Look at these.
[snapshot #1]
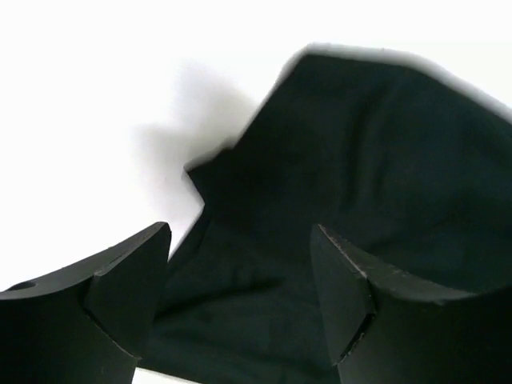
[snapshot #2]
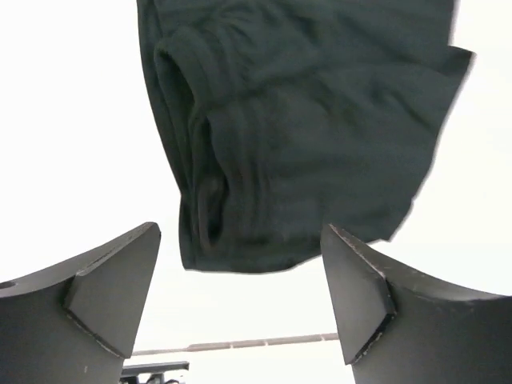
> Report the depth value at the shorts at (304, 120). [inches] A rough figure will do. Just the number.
10
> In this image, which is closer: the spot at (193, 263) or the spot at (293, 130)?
spot at (293, 130)
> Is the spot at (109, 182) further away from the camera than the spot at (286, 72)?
Yep.
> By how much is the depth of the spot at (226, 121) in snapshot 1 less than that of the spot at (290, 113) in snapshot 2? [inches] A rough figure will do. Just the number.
2
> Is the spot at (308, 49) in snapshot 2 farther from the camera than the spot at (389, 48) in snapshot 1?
Yep.
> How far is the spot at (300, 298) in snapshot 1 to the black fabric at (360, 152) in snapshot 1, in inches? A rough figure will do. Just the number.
6
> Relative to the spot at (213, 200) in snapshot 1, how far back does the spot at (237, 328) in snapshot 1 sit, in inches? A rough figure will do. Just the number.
3
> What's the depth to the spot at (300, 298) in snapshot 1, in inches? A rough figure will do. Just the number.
11
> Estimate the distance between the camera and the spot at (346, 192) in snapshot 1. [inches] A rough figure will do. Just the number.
9
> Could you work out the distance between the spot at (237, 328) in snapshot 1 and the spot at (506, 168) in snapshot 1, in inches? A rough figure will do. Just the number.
10
